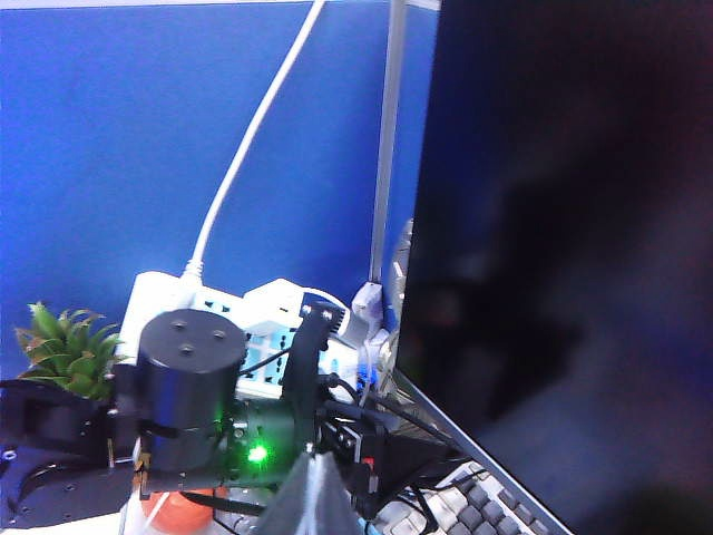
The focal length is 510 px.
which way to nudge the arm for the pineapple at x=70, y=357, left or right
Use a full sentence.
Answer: With the gripper as reference, the pineapple at x=70, y=357 sits to the left.
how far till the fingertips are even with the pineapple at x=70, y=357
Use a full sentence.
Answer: Only counting the approach direction, the pineapple at x=70, y=357 is forward of the fingertip plane by 10.4 inches.
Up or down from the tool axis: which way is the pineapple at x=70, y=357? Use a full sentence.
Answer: In the gripper frame, pointing straight at the pineapple at x=70, y=357 requires the gripper to move down.
